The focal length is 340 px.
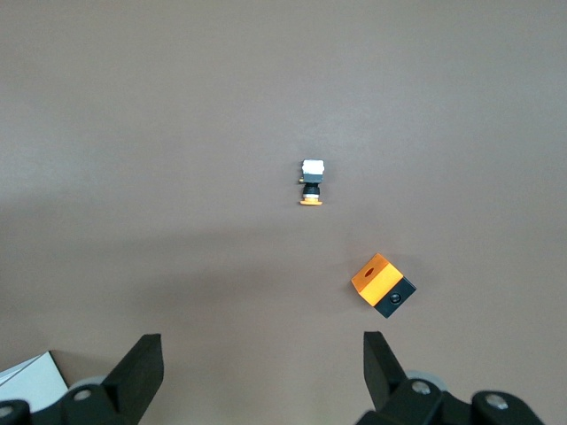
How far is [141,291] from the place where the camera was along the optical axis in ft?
2.091

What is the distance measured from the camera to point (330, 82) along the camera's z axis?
58.8 cm

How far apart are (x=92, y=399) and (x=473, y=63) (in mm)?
688

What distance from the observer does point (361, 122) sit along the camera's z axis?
59.6 cm

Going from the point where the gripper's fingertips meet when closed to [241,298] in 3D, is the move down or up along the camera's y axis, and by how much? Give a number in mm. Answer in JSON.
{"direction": "down", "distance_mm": 98}

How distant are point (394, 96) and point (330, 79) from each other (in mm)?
116

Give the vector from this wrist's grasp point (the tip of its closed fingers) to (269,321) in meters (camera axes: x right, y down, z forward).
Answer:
(-0.019, 0.143, 0.479)

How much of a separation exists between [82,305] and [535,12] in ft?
3.125

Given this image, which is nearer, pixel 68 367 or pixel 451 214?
pixel 451 214

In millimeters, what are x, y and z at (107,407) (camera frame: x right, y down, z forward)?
(-51, 56, 98)

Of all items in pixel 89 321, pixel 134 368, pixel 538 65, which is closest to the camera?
pixel 134 368

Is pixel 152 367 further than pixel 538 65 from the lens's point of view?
No

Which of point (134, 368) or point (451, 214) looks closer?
point (134, 368)

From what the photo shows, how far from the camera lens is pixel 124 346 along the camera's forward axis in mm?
651

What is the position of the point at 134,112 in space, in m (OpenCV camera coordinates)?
(-0.265, -0.178, 0.598)

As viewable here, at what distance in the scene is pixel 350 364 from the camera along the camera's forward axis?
65.2 cm

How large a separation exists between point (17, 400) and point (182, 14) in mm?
625

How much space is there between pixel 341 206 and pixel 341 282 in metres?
0.141

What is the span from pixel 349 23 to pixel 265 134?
0.767 ft

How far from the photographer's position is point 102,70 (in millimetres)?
589

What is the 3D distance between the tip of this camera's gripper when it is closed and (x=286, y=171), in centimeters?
46.4

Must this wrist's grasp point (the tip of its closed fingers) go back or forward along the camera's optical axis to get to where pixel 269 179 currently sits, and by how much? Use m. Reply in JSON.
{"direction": "forward", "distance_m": 0.446}

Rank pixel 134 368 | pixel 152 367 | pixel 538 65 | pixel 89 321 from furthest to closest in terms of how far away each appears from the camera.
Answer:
pixel 89 321, pixel 538 65, pixel 152 367, pixel 134 368

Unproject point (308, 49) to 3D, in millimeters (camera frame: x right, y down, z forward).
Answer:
(40, -281, 581)

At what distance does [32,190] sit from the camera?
616 millimetres

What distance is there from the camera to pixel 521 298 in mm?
632

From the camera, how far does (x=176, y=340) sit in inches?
25.53
